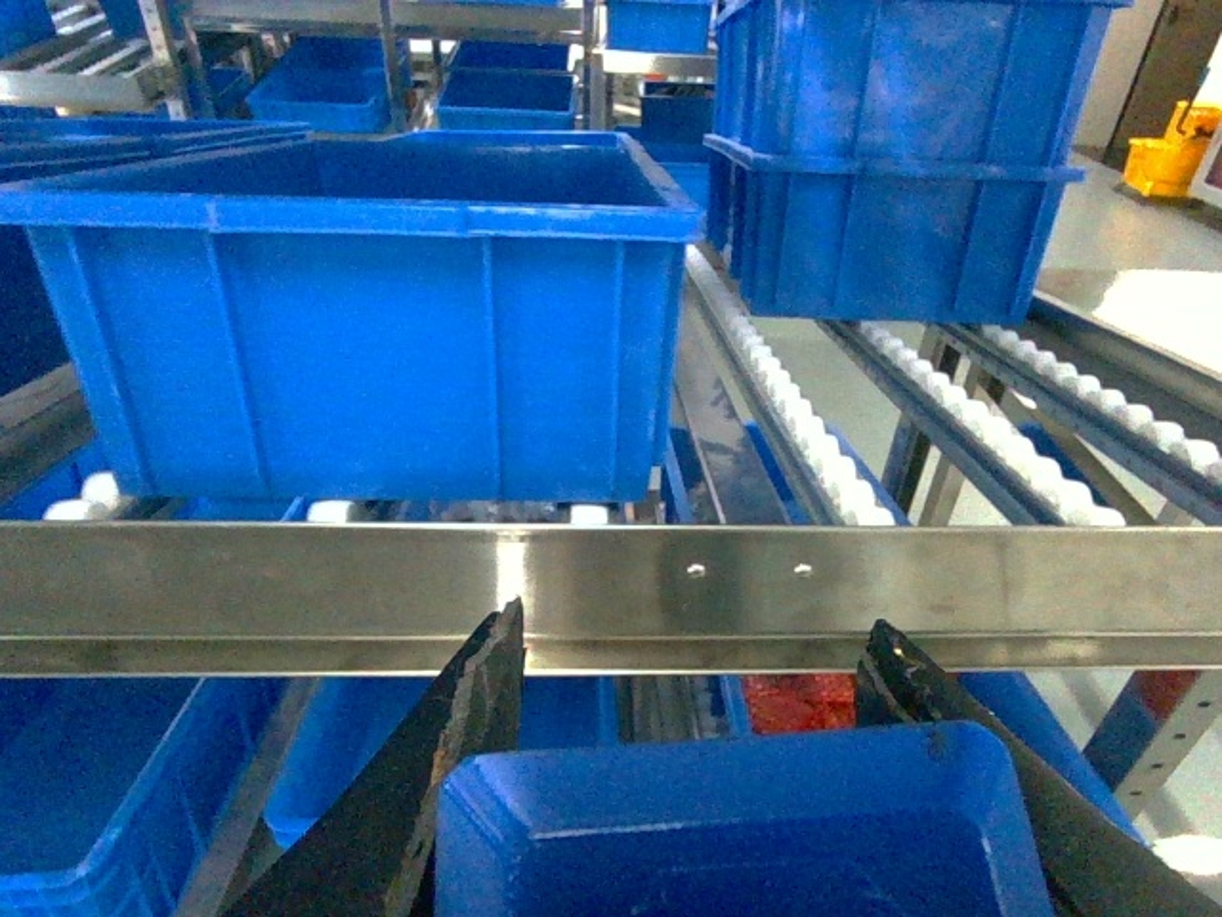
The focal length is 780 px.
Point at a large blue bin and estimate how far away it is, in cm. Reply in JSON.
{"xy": [902, 820], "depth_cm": 5.9}
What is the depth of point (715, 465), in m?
0.46
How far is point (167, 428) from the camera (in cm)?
41.8
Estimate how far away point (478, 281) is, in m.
0.38
